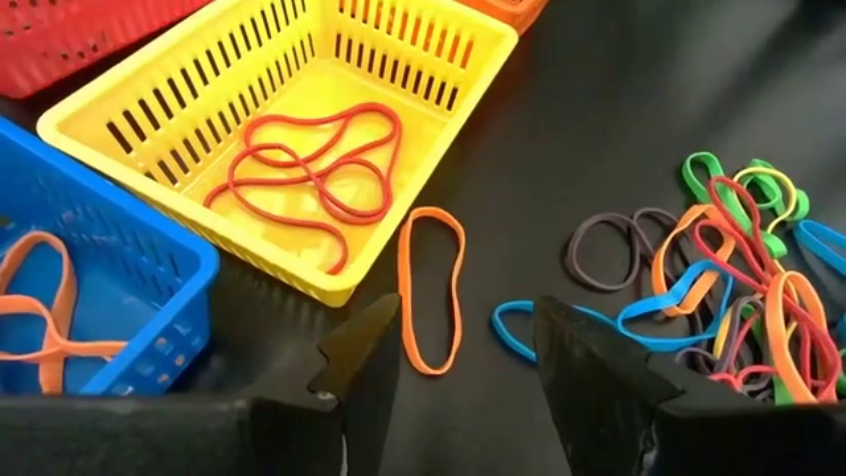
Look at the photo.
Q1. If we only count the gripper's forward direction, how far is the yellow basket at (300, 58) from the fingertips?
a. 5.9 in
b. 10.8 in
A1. a

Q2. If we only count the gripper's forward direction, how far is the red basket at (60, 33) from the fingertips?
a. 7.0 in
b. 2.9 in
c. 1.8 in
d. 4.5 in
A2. d

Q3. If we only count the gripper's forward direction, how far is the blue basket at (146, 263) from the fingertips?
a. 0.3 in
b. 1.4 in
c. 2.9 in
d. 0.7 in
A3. b

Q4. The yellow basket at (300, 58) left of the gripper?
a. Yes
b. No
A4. a

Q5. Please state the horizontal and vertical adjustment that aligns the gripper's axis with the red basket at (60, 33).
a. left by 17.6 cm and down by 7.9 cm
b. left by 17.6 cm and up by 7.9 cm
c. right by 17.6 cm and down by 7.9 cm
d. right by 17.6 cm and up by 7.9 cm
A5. b

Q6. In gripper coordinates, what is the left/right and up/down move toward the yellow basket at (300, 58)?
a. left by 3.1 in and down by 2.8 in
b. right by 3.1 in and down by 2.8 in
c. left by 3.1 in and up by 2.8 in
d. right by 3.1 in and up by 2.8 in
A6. c

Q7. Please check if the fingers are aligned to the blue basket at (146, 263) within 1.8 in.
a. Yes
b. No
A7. b

